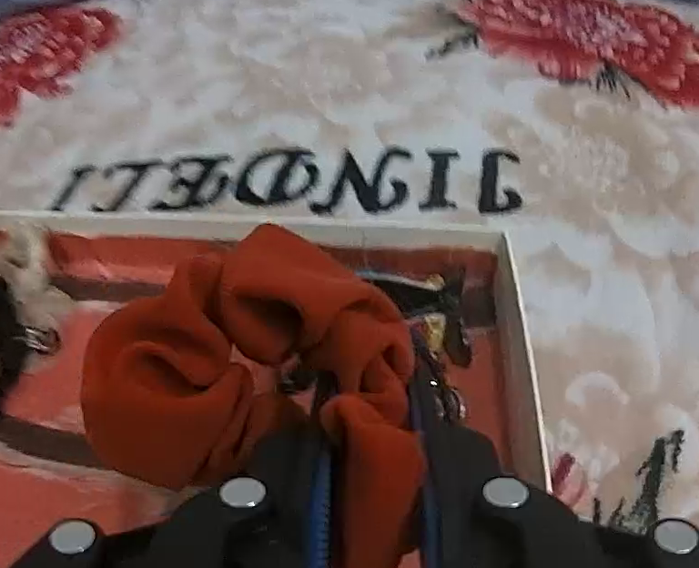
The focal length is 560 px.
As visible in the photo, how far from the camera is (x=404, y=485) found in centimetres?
8.7

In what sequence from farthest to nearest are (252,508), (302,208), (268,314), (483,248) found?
(302,208)
(483,248)
(268,314)
(252,508)

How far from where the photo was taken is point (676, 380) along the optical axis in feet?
0.693

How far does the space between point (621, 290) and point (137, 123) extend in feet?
1.038

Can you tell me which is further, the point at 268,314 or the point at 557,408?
the point at 557,408

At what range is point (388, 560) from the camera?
0.085 meters

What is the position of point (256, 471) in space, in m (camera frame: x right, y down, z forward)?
(-0.015, 0.030, 0.085)

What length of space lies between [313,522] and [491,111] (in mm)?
318

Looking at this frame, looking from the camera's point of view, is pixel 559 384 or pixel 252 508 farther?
pixel 559 384

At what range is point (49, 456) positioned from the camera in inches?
7.74

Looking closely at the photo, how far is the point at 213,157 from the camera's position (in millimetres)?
322

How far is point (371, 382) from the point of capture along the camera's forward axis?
110 mm

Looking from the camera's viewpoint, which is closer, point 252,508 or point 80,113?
point 252,508

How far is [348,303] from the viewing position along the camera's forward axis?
11.4 cm

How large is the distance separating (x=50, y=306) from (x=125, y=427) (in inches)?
6.00

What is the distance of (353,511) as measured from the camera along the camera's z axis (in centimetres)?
8.8

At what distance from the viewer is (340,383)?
11.2 cm

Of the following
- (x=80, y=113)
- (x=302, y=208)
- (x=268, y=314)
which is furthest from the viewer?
(x=80, y=113)

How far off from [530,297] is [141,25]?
1.462 ft

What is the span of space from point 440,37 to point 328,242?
268 mm

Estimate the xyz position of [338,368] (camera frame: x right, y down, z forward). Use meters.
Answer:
(-0.002, 0.017, 0.112)

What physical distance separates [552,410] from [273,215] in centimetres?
16.5

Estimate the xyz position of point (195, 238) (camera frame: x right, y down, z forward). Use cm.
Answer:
(-7.0, -2.0, 24.9)
